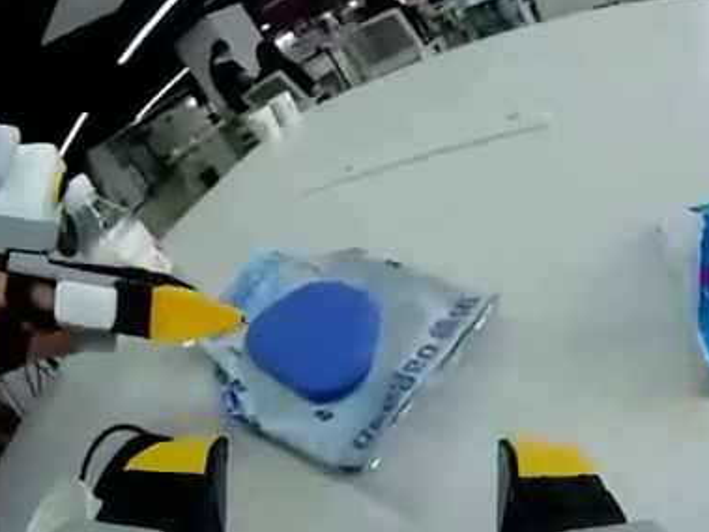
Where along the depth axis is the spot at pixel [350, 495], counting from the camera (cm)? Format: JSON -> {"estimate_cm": 14.9}
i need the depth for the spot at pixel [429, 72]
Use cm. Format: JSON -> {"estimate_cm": 70.4}
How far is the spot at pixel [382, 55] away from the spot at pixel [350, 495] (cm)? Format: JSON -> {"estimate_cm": 267.2}
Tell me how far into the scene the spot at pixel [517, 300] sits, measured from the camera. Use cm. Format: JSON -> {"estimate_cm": 18.6}
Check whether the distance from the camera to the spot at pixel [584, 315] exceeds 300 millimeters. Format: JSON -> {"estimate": false}
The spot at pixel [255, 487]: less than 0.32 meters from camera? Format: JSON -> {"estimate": true}
